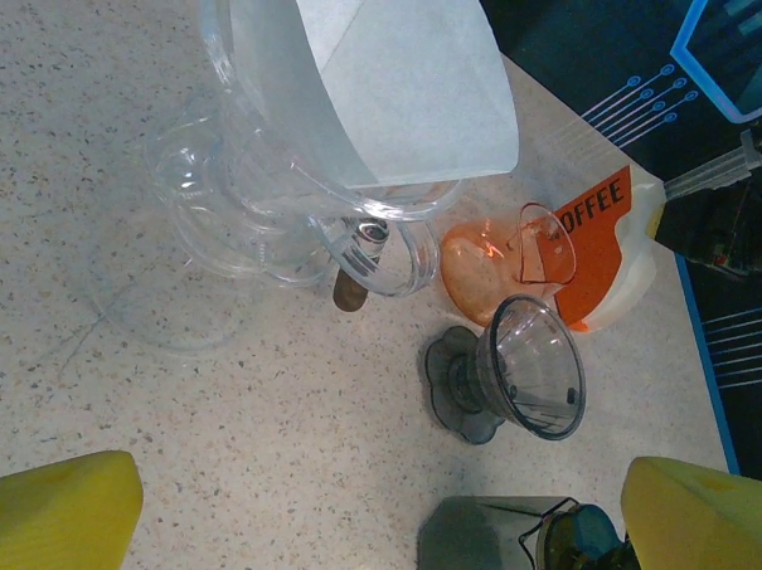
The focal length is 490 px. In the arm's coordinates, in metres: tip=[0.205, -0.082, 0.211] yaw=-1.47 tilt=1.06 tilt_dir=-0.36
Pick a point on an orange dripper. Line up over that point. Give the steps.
Orange dripper: at (493, 258)
Where the gripper would land: (126, 504)
Offset right in the image ≈ 0.294 m
Offset up in the image ≈ 0.237 m
Image right, in the arm's axes = (cos(yaw), sin(yaw)) = (cos(-1.47), sin(-1.47)) = (0.101, -0.995)
Image up, in the arm's axes = (-sin(yaw), cos(yaw)) = (0.995, 0.101)
Move = offset right · image right + offset up · image up = 0.294 · (0.101, -0.995) + 0.237 · (0.995, 0.101) = (0.266, -0.269) m
New position = tip + move = (0.205, -0.082) + (0.266, -0.269) = (0.471, -0.351) m
Length of the move = √(0.266² + (-0.269)²) = 0.378 m
Lined up before the move (within 0.02 m)? 0.378 ≥ 0.02, so no
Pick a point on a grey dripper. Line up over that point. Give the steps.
Grey dripper: at (524, 370)
Where the gripper would land: (126, 504)
Offset right in the image ≈ 0.269 m
Offset up in the image ≈ 0.107 m
Image right, in the arm's axes = (cos(yaw), sin(yaw)) = (cos(-1.47), sin(-1.47)) = (0.101, -0.995)
Image up, in the arm's axes = (-sin(yaw), cos(yaw)) = (0.995, 0.101)
Move = offset right · image right + offset up · image up = 0.269 · (0.101, -0.995) + 0.107 · (0.995, 0.101) = (0.134, -0.257) m
New position = tip + move = (0.205, -0.082) + (0.134, -0.257) = (0.339, -0.339) m
Length of the move = √(0.134² + (-0.257)²) = 0.290 m
Lined up before the move (within 0.02 m)? 0.290 ≥ 0.02, so no
